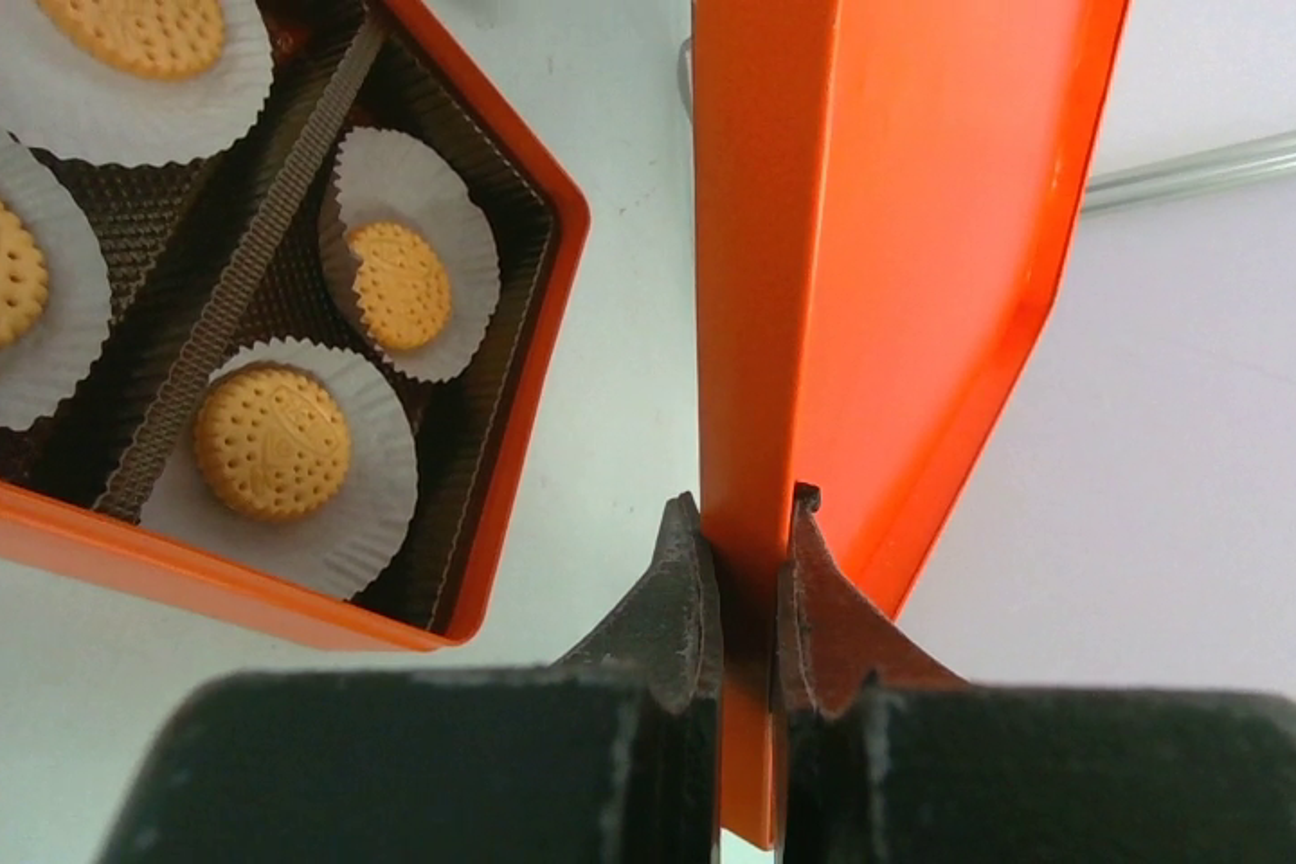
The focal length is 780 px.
[request] Viewed from the camera, which direction does the golden round cookie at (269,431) move if it trades places with the lid: right or left?
[reply] right
[request] Which is safer from a crop that removes the top part of the photo, the lid or the golden round cookie?
[reply] the golden round cookie
[request] Starting at the white paper cup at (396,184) in the picture, which horizontal direction leads toward the lid, left or right?
[reply] right
[request] Does the white paper cup fall short of being as far from the camera as the lid?
[reply] no
[request] Using a depth slice that isolates whichever of the lid and the white paper cup is nearer, would the slice contain the white paper cup?
[reply] no
[request] Which border of the image, right or left, is farther from the white paper cup?
[reply] right
